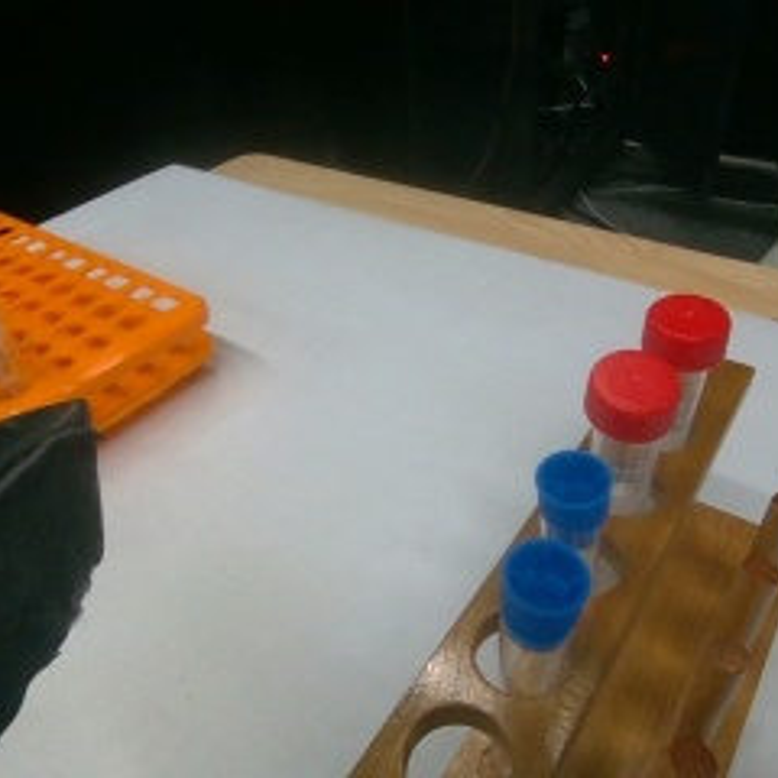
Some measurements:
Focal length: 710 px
For a two-finger grasp, how wide is the blue cap at <549, 585> (cm)?
1.5 cm
Which is at less depth: the orange rack or the blue cap at <549, 585>?
The blue cap
